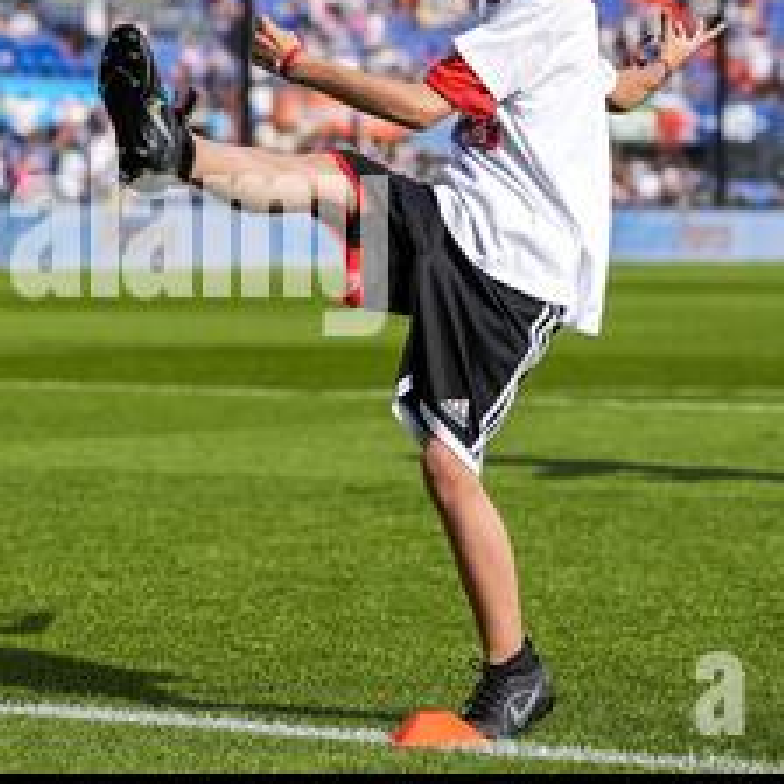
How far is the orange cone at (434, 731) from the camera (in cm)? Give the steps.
Endpoints: (392, 740), (487, 740)
Physical size ≈ 21.9 cm
Size in pixels = 487 - 392 = 95 px
Focal length ≈ 3080 px
Distance from the camera = focal length * physical size / size in pixels = 3080 * 21.9 / 95 = 710.0 cm
